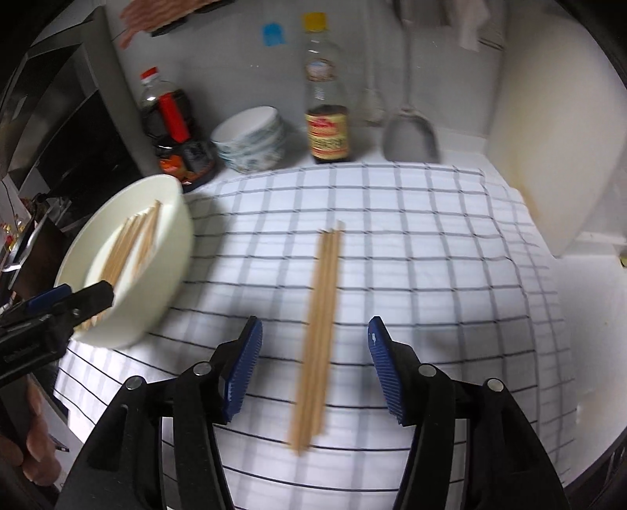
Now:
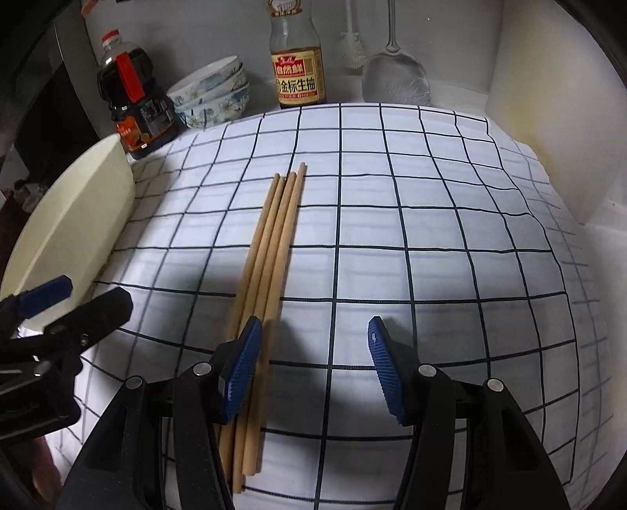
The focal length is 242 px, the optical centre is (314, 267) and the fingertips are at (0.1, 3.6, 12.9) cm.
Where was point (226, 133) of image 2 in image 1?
[270, 184]
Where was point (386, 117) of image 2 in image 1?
[401, 176]
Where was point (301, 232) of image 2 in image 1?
[339, 278]
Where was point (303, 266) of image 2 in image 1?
[341, 302]
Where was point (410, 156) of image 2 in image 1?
[419, 212]
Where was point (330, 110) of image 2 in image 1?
[357, 169]
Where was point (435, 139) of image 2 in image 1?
[439, 195]
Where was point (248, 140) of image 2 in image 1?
[291, 193]
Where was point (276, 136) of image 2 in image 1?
[314, 192]
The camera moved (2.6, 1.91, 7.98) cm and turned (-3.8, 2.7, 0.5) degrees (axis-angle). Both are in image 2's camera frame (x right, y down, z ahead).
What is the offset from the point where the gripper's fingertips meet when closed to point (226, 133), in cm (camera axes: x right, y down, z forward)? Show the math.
Same point in image 1: (270, 184)
Lens distortion: too large to triangulate
Estimated depth ≈ 25.1 cm
Right of the camera ≈ -11.0 cm
Down from the camera ≈ -16.6 cm
Offset = (right, down, depth) - fingertips = (-11.0, -16.6, 25.1) - (0.1, 3.6, 12.9) = (-11.1, -20.2, 12.2) cm
Between the fingers? no
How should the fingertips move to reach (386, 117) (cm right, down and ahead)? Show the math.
Same point in image 1: (401, 176)
Lens distortion: too large to triangulate
Estimated depth ≈ 22.9 cm
Right of the camera ≈ 8.2 cm
Down from the camera ≈ -17.1 cm
Offset = (right, down, depth) - fingertips = (8.2, -17.1, 22.9) - (0.1, 3.6, 12.9) = (8.1, -20.7, 10.0) cm
Between the fingers? no
